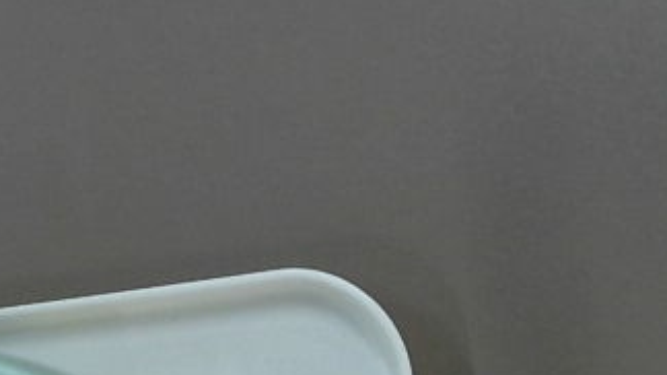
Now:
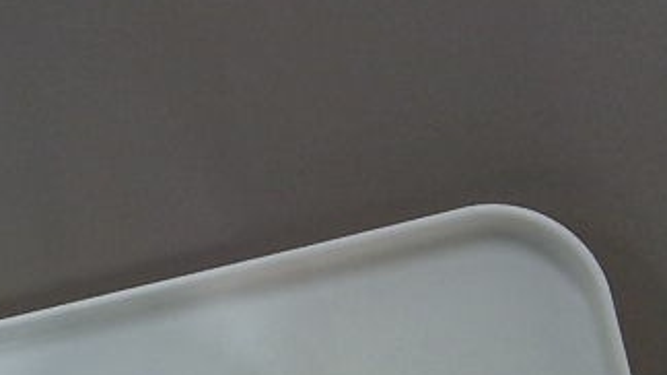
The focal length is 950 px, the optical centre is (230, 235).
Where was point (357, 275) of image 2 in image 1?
[163, 325]
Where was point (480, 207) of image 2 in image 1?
[291, 270]
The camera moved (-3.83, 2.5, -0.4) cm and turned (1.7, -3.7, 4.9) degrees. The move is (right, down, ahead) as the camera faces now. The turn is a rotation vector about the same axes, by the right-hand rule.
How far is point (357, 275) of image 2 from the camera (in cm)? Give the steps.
Match in image 1: (163, 325)
Lens distortion: small
Without the rotation = (163, 325) rotated by (-1.7, 3.7, -4.9) degrees = (233, 356)
Shift in x = 233 - 357 = -124 px
Pixels from centre = 233 - 230 = 3 px
Depth = (focal length * move right - pixels from centre * move ahead) / shift = (950 * (-3.83) - 3 * (-0.4)) / (-124) = (-3638.5 - (-1.2)) / (-124) = -3637.3 / (-124) = 29.3 cm
